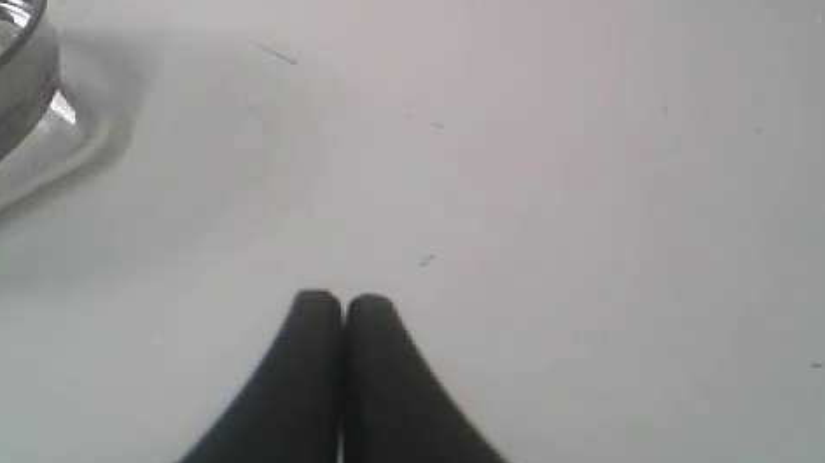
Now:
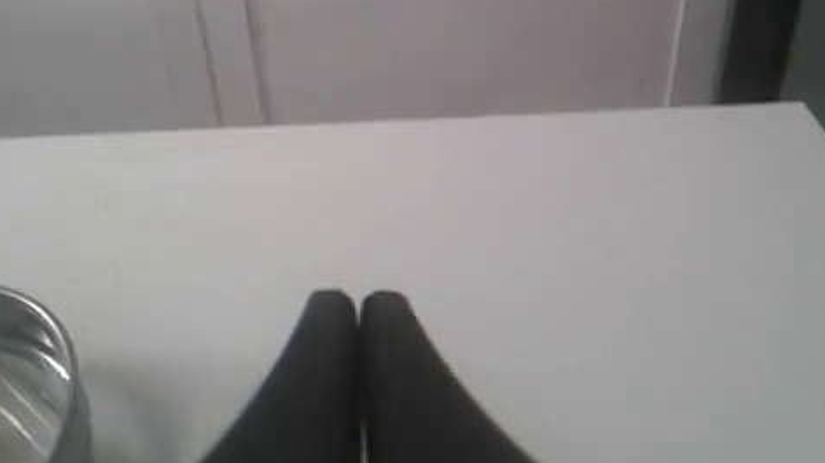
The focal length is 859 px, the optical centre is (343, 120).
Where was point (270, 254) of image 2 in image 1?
out of view
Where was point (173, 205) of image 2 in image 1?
out of view
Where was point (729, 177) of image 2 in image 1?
out of view
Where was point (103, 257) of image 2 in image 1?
out of view
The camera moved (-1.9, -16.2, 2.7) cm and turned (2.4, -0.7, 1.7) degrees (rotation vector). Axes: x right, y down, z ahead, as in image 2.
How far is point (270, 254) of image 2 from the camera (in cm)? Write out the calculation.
Same point in image 1: out of view, so can't triangulate
Depth by eye ≈ 56.1 cm
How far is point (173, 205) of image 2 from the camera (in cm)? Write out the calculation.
Same point in image 1: out of view, so can't triangulate
Depth by eye ≈ 60.9 cm
